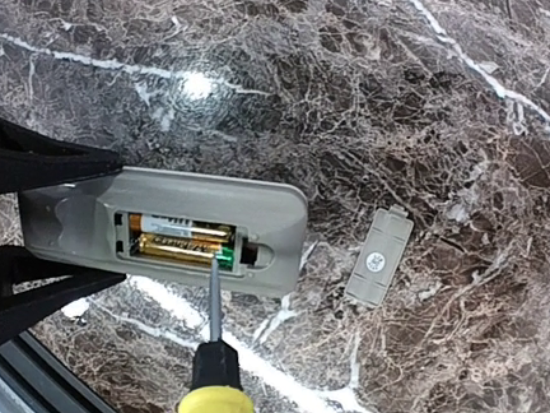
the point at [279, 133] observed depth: 26.8 cm.
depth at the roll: Not found.
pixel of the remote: [279, 217]
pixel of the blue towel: No blue towel visible.
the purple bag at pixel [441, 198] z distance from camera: Not in this picture.
